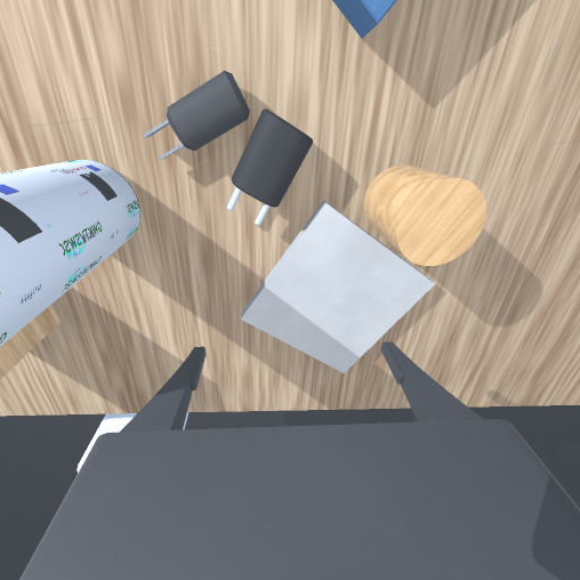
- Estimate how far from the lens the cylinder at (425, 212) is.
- The depth of the cylinder at (425, 212) is 15.1 cm.
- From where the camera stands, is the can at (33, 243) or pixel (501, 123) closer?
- Between pixel (501, 123) and the can at (33, 243), the nearer to the camera turns out to be the can at (33, 243).
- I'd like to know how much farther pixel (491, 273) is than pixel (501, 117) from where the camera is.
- From the camera, pixel (491, 273) is more distant than pixel (501, 117) by 5.1 cm.
